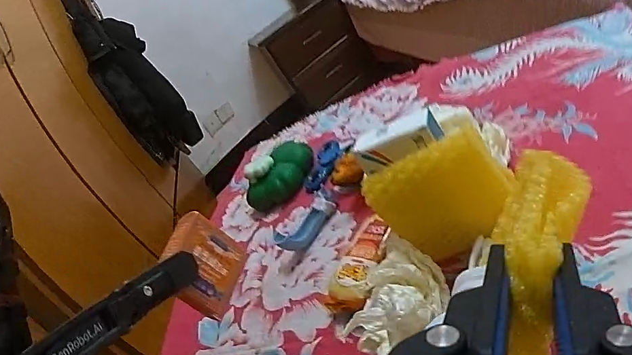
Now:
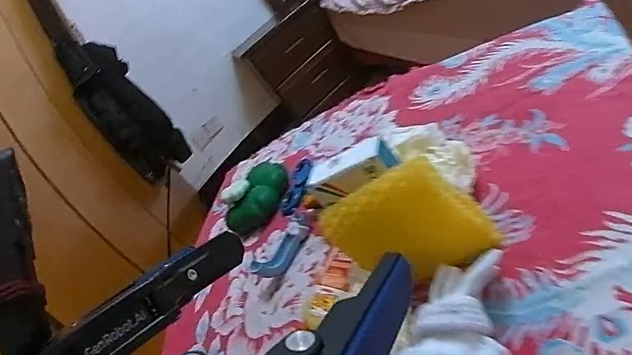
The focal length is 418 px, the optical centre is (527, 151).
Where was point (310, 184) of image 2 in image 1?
[354, 153]
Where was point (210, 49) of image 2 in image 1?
[227, 36]
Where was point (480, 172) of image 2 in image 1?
[513, 156]
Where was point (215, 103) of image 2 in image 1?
[228, 89]
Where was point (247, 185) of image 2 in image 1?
[271, 162]
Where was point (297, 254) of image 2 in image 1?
[322, 230]
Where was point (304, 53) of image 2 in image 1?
[321, 45]
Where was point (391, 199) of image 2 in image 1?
[439, 167]
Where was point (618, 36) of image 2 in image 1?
out of view
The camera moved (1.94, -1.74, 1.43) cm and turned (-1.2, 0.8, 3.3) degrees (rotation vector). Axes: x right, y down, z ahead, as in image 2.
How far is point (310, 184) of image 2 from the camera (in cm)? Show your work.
In image 1: (354, 153)
Lens distortion: too large to triangulate
Depth ≈ 20.8 cm
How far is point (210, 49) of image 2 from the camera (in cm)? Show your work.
In image 1: (227, 36)
Lens distortion: too large to triangulate
Depth ≈ 153.9 cm
